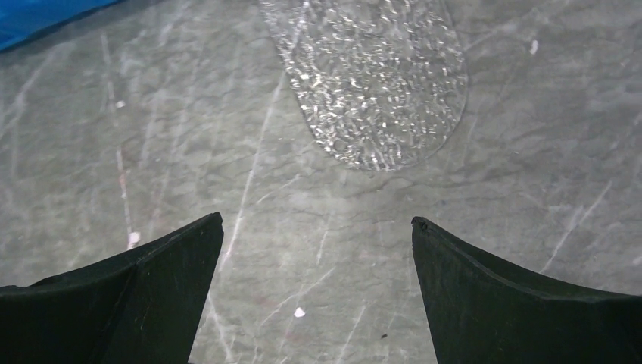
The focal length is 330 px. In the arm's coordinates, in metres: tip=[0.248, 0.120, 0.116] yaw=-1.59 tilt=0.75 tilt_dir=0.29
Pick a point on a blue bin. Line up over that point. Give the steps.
Blue bin: pixel (27, 15)
Going straight down, the gripper lands at: (359, 183)
Gap right in the picture ~ -0.261 m
Gap up in the picture ~ 0.130 m
Picture right, in the arm's axes = (cos(yaw), sin(yaw)) = (cos(-1.59), sin(-1.59)) = (-0.019, -1.000)
Picture up, in the arm's axes = (-sin(yaw), cos(yaw)) = (1.000, -0.019)
Move = gap right * picture right + gap up * picture up = -0.261 * (-0.019, -1.000) + 0.130 * (1.000, -0.019) = (0.135, 0.259) m
New position = tip + move = (0.248, 0.120) + (0.135, 0.259) = (0.383, 0.379) m
Length of the move = sqrt(0.135**2 + 0.259**2) = 0.292 m
Lined up to begin with (within 0.02 m)? 0.292 >= 0.02, so no
